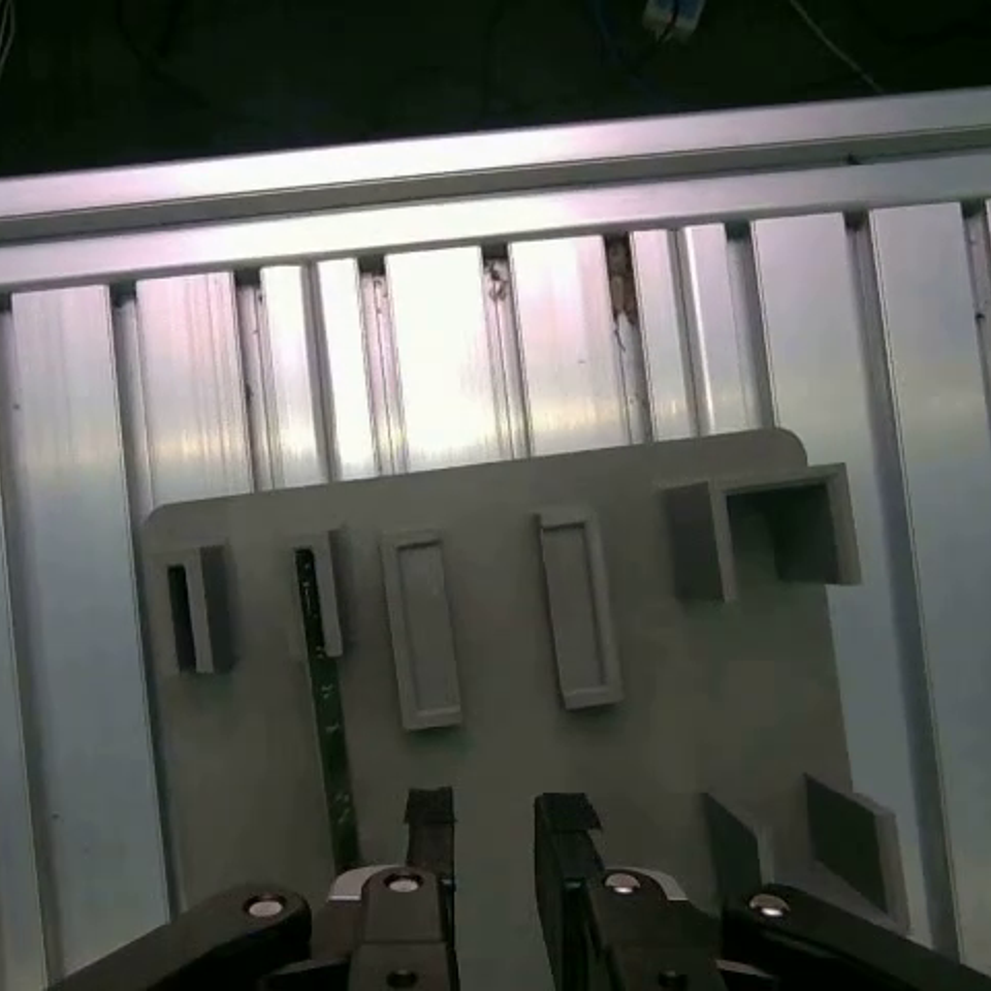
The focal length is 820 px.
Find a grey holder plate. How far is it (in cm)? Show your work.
Location: (515, 638)
Endpoints: (164, 769), (836, 685)
Span in the image = √((836 - 164)² + (769 - 685)²) = 677 px
True span ≈ 20.7 cm
Distance = focal length · true span / span in the image = 820 · 20.7 / 677 = 25.1 cm
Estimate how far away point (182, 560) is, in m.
0.226
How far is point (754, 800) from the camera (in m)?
0.248
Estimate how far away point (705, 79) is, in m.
1.081
